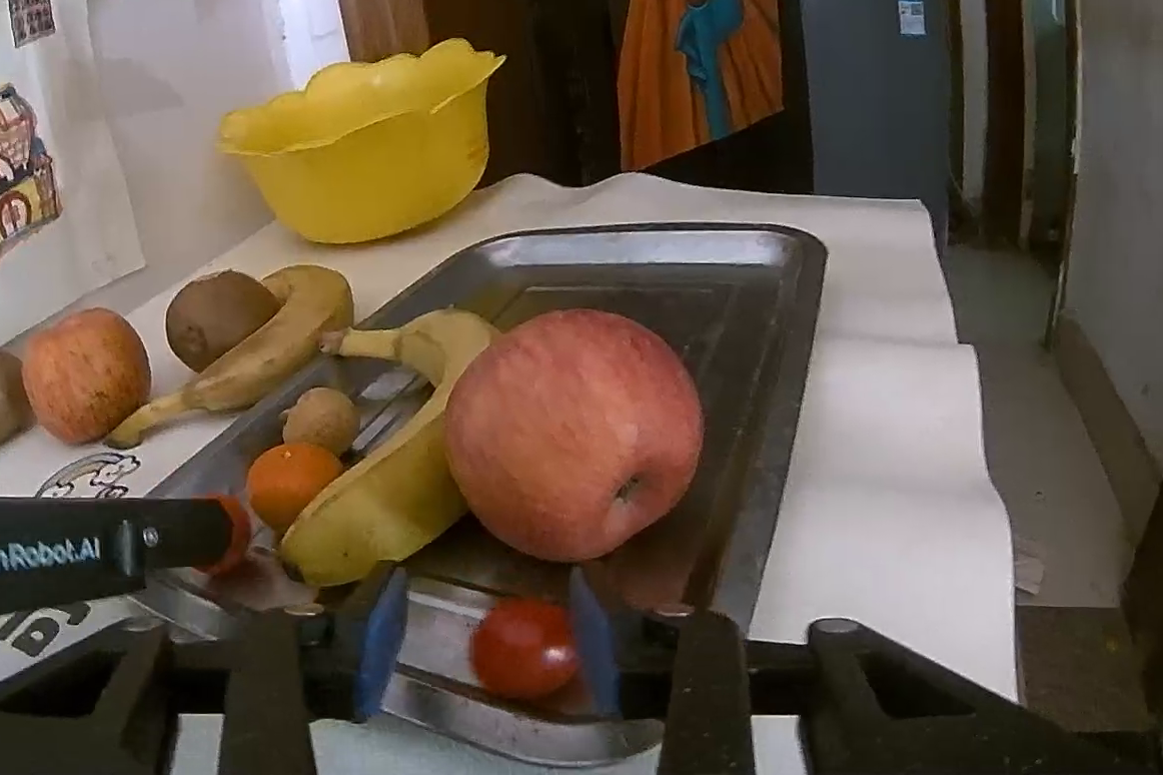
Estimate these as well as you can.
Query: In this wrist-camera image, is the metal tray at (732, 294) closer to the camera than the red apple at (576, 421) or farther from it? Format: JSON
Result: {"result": "farther"}
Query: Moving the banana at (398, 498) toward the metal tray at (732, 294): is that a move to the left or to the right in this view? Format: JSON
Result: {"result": "right"}
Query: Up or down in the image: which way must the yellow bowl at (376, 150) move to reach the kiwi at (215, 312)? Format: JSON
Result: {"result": "down"}
